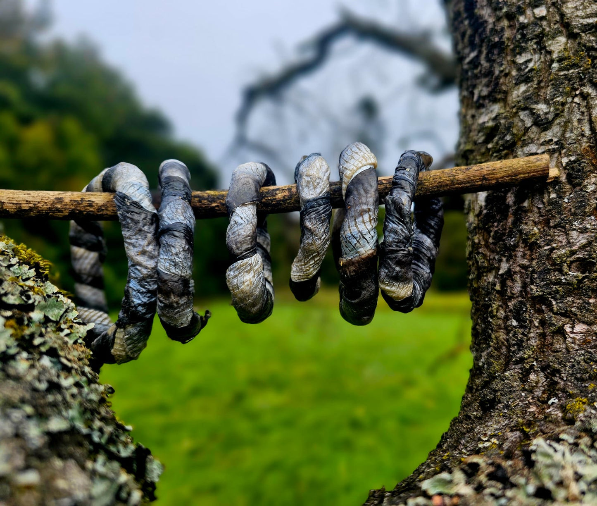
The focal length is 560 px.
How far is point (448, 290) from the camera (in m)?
3.71
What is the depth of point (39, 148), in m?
3.34
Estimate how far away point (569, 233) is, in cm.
108.0
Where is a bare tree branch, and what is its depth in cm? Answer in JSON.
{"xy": [322, 52], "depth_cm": 331.2}
